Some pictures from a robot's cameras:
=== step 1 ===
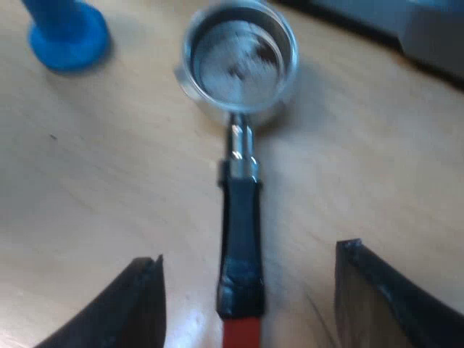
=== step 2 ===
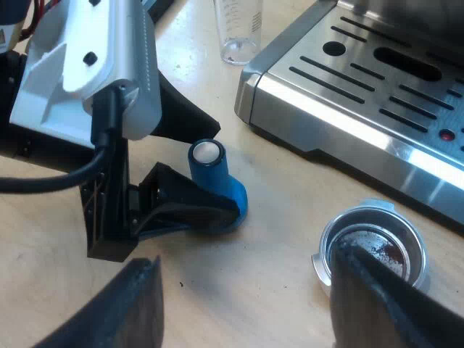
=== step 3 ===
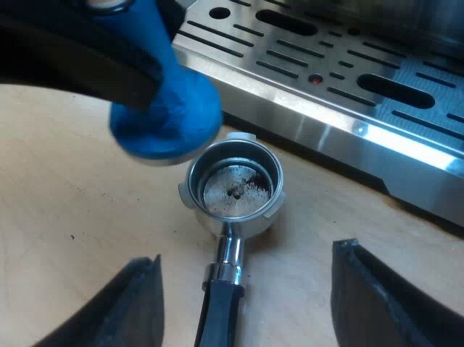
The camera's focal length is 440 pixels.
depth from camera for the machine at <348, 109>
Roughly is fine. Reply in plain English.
The camera's distance to the machine at <348, 109> comes out to 31 cm.
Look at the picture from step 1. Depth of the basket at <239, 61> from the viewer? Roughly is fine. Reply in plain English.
Along the camera's viewing axis, the basket at <239, 61> is 24 cm out.
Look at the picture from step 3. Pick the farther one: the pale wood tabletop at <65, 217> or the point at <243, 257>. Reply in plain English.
Comparing the pale wood tabletop at <65, 217> with the point at <243, 257>, the object at greater depth is the pale wood tabletop at <65, 217>.
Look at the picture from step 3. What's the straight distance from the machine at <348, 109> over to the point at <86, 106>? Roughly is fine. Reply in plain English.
As the crow flies, the machine at <348, 109> to the point at <86, 106> is 23 cm.
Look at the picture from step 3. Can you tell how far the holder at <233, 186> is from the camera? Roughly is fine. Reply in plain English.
The estimated depth of the holder at <233, 186> from the camera is 29 cm.
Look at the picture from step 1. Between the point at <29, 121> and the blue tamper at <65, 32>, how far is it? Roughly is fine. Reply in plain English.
A straight line from the blue tamper at <65, 32> to the point at <29, 121> would be 6 cm long.
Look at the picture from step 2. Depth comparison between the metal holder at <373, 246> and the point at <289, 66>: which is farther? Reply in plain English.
Between the metal holder at <373, 246> and the point at <289, 66>, the greater distance from the camera belongs to the point at <289, 66>.
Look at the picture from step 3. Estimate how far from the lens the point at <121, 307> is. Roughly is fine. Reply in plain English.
Looking through the camera, the point at <121, 307> is about 9 cm away.
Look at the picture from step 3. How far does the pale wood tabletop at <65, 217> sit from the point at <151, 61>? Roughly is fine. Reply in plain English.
distance from the point at <151, 61> to the pale wood tabletop at <65, 217> is roughly 21 cm
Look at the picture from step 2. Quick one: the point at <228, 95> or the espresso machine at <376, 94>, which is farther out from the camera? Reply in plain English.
Checking the espresso machine at <376, 94> against the point at <228, 95>, the farther from the camera turns out to be the point at <228, 95>.
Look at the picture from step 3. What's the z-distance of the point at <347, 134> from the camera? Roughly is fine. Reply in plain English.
The z-distance from the camera to the point at <347, 134> is 31 cm.
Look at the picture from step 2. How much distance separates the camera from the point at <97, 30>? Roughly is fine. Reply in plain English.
The distance from the camera to the point at <97, 30> is 19 cm.
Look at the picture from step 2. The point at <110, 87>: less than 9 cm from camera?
No
